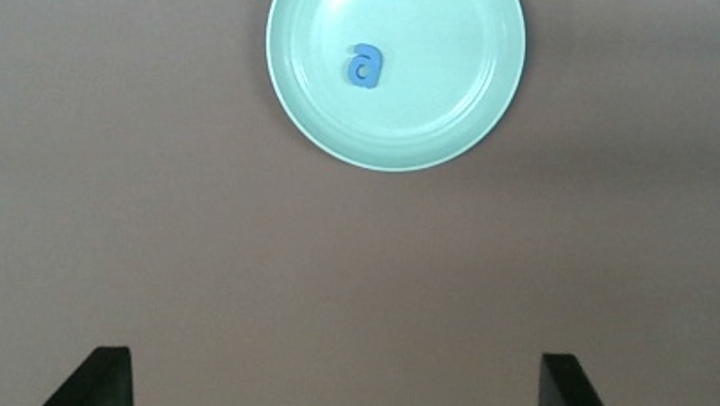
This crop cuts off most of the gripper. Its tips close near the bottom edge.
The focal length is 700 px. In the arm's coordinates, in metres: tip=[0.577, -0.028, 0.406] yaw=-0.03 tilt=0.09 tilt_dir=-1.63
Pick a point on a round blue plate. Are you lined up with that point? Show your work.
Round blue plate: pixel (397, 33)
Going straight down, the gripper lands at: (369, 113)
Offset right in the picture ≈ 0.023 m
Offset up in the picture ≈ 0.064 m
Picture right, in the arm's axes = (cos(yaw), sin(yaw)) = (cos(-0.03), sin(-0.03)) = (1.000, -0.030)
Picture up, in the arm's axes = (-sin(yaw), cos(yaw)) = (0.030, 1.000)
Move = offset right × picture right + offset up × picture up = 0.023 × (1.000, -0.030) + 0.064 × (0.030, 1.000) = (0.025, 0.063) m
New position = tip + move = (0.577, -0.028) + (0.025, 0.063) = (0.602, 0.035) m
Length of the move = √(0.025² + 0.063²) = 0.068 m
Lined up (within 0.02 m)? 0.068 ≥ 0.02, so no
